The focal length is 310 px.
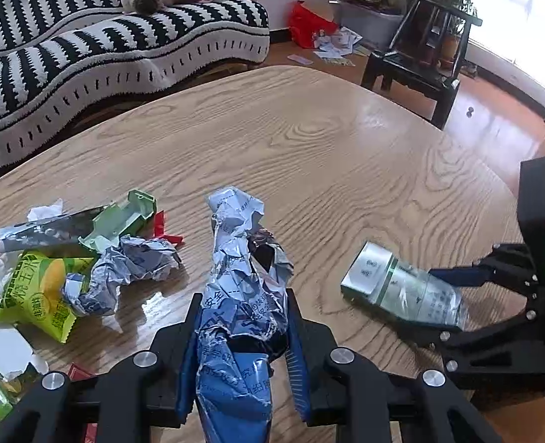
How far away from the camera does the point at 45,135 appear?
0.586 metres

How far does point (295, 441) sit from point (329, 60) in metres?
2.059

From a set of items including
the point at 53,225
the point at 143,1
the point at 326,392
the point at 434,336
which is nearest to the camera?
the point at 326,392

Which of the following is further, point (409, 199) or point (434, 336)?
point (409, 199)

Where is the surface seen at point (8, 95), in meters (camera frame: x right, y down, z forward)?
(-0.609, -0.305, 0.472)

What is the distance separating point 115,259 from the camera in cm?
20.2

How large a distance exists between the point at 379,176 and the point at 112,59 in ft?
2.251

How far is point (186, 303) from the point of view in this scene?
22.2 cm

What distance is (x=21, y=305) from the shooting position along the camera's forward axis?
15.5 cm

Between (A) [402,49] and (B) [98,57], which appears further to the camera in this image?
(A) [402,49]

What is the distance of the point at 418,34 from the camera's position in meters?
1.279

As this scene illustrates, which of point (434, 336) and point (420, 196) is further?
point (420, 196)

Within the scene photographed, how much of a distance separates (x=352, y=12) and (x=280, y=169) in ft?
7.903

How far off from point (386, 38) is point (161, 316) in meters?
2.542

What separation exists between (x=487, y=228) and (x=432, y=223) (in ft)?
0.292

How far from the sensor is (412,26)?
1281 mm

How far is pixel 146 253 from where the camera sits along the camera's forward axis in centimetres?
21.2

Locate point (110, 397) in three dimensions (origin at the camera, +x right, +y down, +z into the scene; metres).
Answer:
(-0.038, 0.043, 0.057)

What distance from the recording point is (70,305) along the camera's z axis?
16.7 cm

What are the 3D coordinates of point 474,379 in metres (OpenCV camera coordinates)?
(0.120, 0.090, 0.132)

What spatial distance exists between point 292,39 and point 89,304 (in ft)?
7.492

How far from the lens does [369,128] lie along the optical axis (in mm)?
413

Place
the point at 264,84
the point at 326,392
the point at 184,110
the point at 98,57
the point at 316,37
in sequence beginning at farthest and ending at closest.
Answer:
the point at 316,37
the point at 98,57
the point at 264,84
the point at 184,110
the point at 326,392
